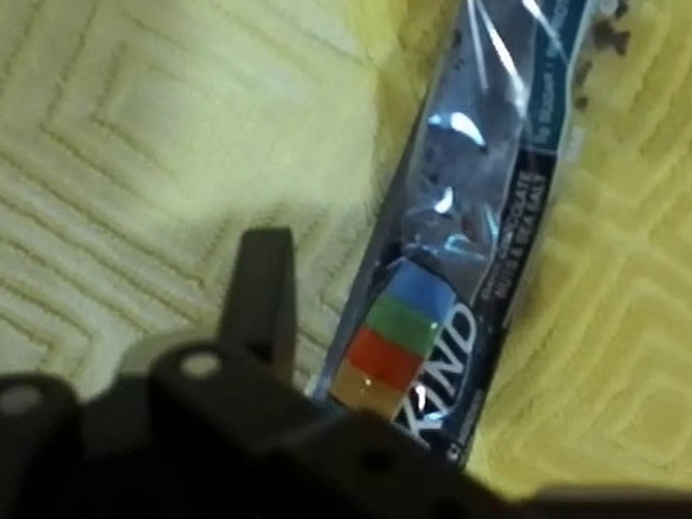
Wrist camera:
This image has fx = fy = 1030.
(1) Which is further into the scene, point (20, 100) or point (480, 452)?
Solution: point (480, 452)
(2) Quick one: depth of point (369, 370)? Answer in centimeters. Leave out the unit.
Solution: 24.4
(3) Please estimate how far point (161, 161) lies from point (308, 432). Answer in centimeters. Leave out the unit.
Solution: 15.8
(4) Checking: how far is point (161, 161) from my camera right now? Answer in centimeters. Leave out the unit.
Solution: 24.5
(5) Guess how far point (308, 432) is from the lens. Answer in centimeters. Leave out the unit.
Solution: 9.8
